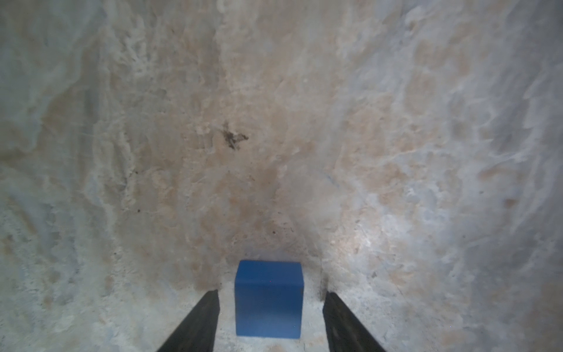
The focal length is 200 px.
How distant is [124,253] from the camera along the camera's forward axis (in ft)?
0.326

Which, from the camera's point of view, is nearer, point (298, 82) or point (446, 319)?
point (298, 82)

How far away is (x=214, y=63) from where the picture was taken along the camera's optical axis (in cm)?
7.6

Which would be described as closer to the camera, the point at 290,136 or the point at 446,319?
the point at 290,136

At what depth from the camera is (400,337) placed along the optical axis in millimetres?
108

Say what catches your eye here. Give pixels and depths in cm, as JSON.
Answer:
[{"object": "dark-blue cube", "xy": [269, 300], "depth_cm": 8.6}]

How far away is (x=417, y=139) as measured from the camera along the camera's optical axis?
3.17 inches

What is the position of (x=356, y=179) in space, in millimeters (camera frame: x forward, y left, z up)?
(86, -37, 3)

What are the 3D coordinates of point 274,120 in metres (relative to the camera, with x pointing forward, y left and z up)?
(0.080, -0.001, 0.026)

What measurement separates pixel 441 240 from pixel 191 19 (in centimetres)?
13.7

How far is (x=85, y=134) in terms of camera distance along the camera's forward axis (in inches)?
3.32

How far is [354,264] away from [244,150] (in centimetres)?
7.3

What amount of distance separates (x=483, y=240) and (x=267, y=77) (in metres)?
0.120

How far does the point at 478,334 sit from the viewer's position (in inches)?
4.15

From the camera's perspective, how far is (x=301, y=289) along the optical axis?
8.5 cm

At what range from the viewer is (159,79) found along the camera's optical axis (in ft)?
0.255

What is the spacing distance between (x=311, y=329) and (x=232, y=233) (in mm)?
68
